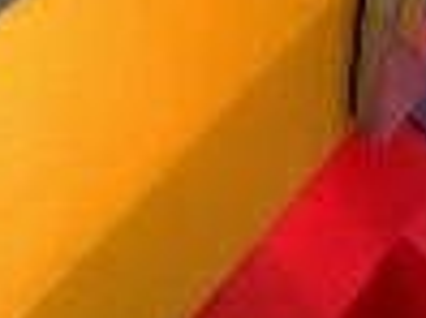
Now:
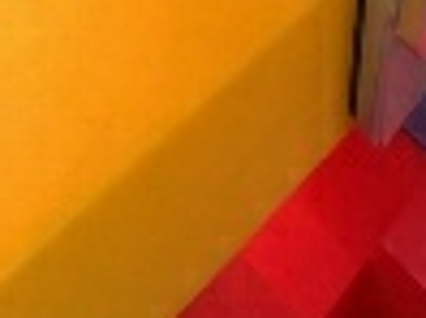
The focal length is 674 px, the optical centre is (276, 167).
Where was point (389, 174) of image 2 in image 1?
[406, 171]
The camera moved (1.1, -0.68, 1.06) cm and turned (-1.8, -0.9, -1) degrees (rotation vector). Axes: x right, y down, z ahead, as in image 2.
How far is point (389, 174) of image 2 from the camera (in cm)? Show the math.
Same point in image 1: (406, 171)
Lens distortion: small
Corrected for the turn = (406, 171) rotated by (1.8, 0.9, 1) degrees = (417, 152)
Disparity in x = 417 - 389 = 28 px
Pixels from centre = 417 - 276 = 141 px
Depth = (focal length · move right - pixels from centre · move ahead) / disparity = (674 · 1.1 - 141 · 1.06) / 28 = (741.4 - 149.46) / 28 = 591.94 / 28 = 21.1 cm
